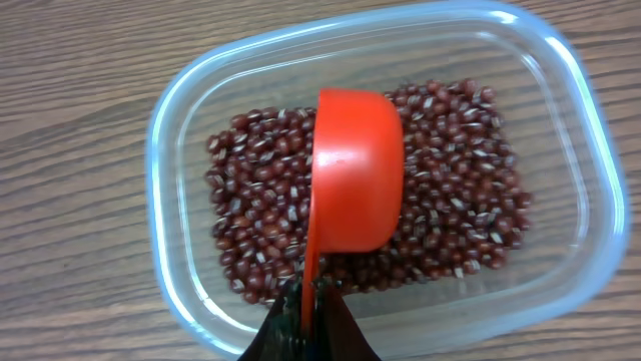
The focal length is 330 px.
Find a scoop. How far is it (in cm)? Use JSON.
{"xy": [357, 159], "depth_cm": 9.5}
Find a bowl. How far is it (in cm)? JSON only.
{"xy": [453, 40], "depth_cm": 19.7}
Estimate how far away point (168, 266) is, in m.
0.107
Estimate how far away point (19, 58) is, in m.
0.209
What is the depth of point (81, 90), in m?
0.203
